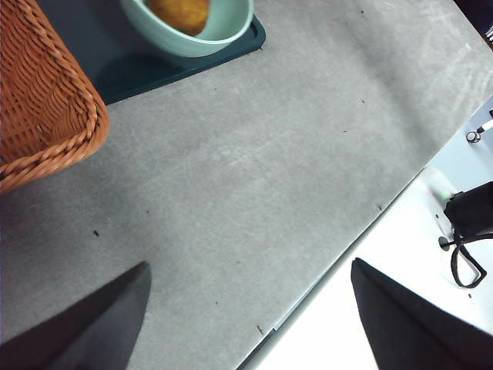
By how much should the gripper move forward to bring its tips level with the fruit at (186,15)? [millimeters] 263 millimeters.
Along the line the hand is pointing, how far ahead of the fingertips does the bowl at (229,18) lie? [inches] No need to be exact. 11 inches.
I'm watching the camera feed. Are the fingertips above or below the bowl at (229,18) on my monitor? The fingertips appear below the bowl at (229,18) in the image.
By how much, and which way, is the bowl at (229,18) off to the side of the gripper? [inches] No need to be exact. 1 inch to the left.
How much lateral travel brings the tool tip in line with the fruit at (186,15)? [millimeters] 64 millimeters to the left.
